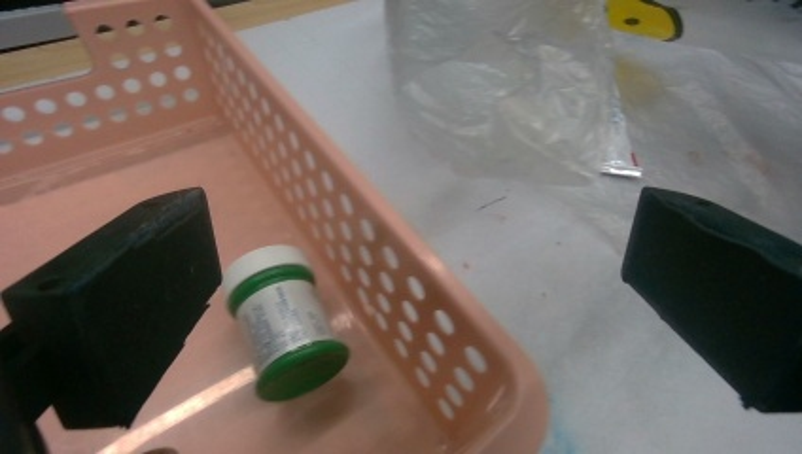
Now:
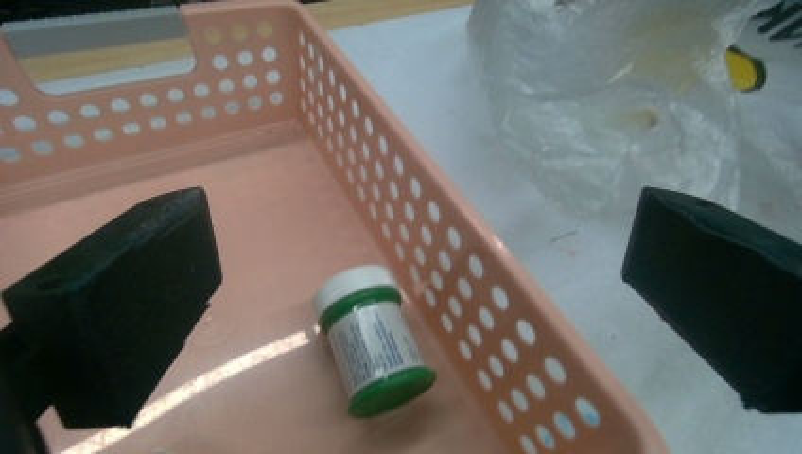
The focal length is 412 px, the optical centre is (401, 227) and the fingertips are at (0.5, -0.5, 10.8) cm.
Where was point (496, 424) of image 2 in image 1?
[418, 391]
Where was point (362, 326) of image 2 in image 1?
[265, 305]
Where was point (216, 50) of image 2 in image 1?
[112, 47]
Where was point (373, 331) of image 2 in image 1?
[275, 310]
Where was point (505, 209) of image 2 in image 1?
[432, 182]
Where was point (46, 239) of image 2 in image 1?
out of view
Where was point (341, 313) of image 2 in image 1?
[247, 293]
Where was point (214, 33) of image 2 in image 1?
[106, 29]
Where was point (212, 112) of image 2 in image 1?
[122, 114]
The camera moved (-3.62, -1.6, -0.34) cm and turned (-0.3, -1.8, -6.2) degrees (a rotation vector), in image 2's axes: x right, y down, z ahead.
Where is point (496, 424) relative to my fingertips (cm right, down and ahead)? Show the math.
In image 1: (418, 391)
Lens distortion: small
Without the rotation = (418, 391) rotated by (0.3, 1.8, 6.2) degrees = (413, 390)
Shift in x = 413 - 496 = -83 px
Pixels from centre = 413 - 401 = 12 px
Depth = (focal length * move right - pixels from centre * move ahead) / shift = (412 * (-3.62) - 12 * (-0.34)) / (-83) = (-1491.44 - (-4.08)) / (-83) = -1487.36 / (-83) = 17.9 cm
Right of the camera = (x - centre x) * depth / focal length = (496 - 401) * 17.9 / 412 = 4.1 cm
Down from the camera = (y - centre y) * depth / focal length = (424 - 227) * 17.9 / 412 = 8.6 cm
Offset = (right, down, depth) - fingertips = (4.1, 8.6, 17.9) - (0.5, -0.5, 10.8) = (3.6, 9.1, 7.1) cm
Is that point where the fingertips would close? no
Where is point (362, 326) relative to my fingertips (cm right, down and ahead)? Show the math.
In image 1: (265, 305)
Lens distortion: small
Without the rotation = (265, 305) rotated by (0.3, 1.8, 6.2) degrees = (272, 288)
Shift in x = 272 - 362 = -90 px
Pixels from centre = 272 - 401 = -129 px
Depth = (focal length * move right - pixels from centre * move ahead) / shift = (412 * (-3.62) - (-129) * (-0.34)) / (-90) = (-1491.44 - 43.86) / (-90) = -1535.3 / (-90) = 17.1 cm
Right of the camera = (x - centre x) * depth / focal length = (362 - 401) * 17.1 / 412 = -1.6 cm
Down from the camera = (y - centre y) * depth / focal length = (326 - 227) * 17.1 / 412 = 4.1 cm
Offset = (right, down, depth) - fingertips = (-1.6, 4.1, 17.1) - (0.5, -0.5, 10.8) = (-2.1, 4.6, 6.3) cm
Is that point where the fingertips would close? no
